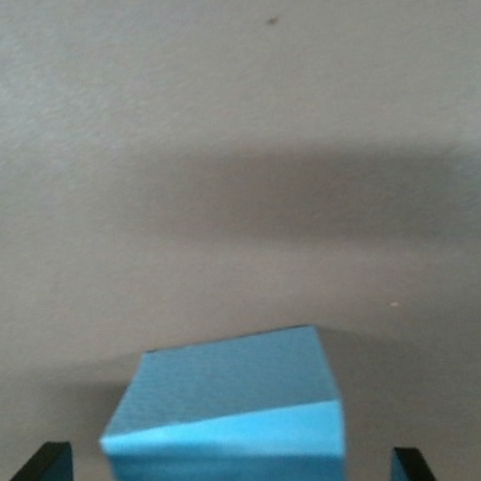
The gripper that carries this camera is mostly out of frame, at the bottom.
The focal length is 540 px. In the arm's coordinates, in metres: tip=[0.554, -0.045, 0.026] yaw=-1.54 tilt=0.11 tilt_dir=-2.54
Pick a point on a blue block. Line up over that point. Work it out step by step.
Blue block: pixel (229, 398)
Going straight down, the gripper lands at: (232, 479)
Offset right in the picture ≈ 0.001 m
Offset up in the picture ≈ 0.035 m
Picture right, in the arm's axes = (cos(yaw), sin(yaw)) = (cos(-1.54), sin(-1.54)) = (0.031, -1.000)
Picture up, in the arm's axes = (-sin(yaw), cos(yaw)) = (1.000, 0.031)
Move = offset right * picture right + offset up * picture up = 0.001 * (0.031, -1.000) + 0.035 * (1.000, 0.031) = (0.035, 0.000) m
Goal = tip + move = (0.554, -0.045) + (0.035, 0.000) = (0.589, -0.045) m
Distance to move = sqrt(0.035^2 + 0.000^2) = 0.035 m
Lined up to begin with (within 0.02 m)? 0.035 >= 0.02, so no
